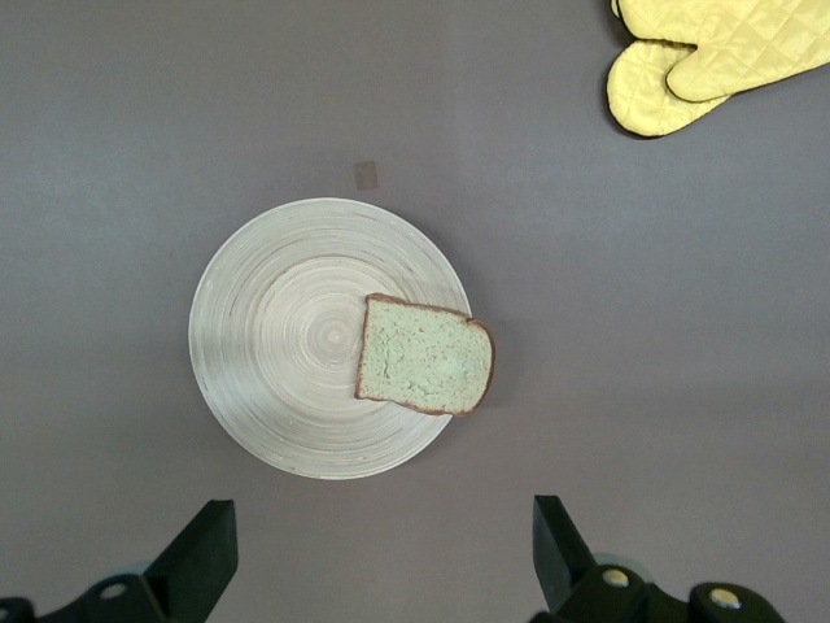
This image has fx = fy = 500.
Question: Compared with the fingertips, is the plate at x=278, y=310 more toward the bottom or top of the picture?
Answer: The plate at x=278, y=310 is closer to the top edge than the fingertips.

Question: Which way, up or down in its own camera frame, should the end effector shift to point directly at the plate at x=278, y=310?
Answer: Nudge it up.

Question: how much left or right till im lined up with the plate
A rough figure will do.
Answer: Approximately 146 mm left.

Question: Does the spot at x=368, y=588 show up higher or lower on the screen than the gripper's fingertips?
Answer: In the photo, the spot at x=368, y=588 appears lower than the gripper's fingertips.

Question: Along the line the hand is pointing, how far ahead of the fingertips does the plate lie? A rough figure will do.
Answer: The plate is 394 mm ahead.

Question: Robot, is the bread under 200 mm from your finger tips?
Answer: no

